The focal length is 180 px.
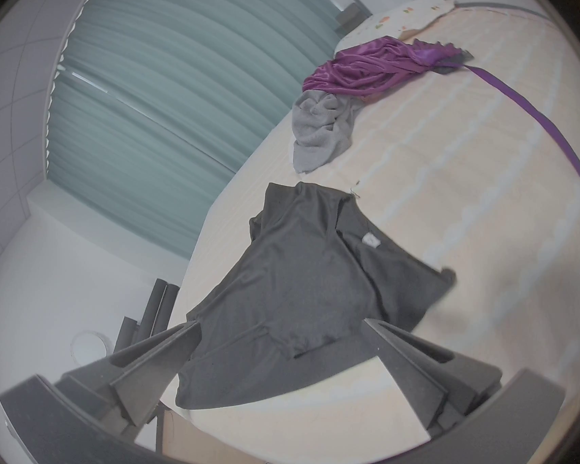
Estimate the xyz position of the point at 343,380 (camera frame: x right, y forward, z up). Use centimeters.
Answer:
(5.5, 13.7, -14.5)

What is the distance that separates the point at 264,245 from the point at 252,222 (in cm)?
10.4

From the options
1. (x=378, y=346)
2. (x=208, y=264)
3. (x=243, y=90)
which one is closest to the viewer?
(x=378, y=346)

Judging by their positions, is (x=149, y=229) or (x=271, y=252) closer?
(x=271, y=252)

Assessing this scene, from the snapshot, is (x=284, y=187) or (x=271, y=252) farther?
(x=284, y=187)

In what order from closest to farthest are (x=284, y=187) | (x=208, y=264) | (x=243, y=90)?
(x=284, y=187) → (x=208, y=264) → (x=243, y=90)

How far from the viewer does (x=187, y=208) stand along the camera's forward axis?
182.2 centimetres

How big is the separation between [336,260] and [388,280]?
2.76 inches

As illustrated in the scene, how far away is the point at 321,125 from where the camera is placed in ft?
1.087

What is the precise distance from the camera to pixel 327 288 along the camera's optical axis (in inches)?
8.14

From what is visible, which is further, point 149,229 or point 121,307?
point 149,229

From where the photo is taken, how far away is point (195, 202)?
1.780m

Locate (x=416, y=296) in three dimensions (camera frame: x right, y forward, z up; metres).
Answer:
(0.112, 0.130, -0.055)

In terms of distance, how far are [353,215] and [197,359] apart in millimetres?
480

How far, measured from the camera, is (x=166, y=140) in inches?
50.37

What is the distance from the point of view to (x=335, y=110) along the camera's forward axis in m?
0.328

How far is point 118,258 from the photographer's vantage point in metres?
1.629

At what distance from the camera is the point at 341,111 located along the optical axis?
1.127 ft

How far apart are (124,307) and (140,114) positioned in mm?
2118

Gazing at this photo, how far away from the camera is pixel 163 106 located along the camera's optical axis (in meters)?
1.072

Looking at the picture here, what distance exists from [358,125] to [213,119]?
1401 millimetres

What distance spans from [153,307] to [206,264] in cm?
185.0

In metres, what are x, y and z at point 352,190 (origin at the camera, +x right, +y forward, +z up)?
(0.097, 0.263, 0.064)
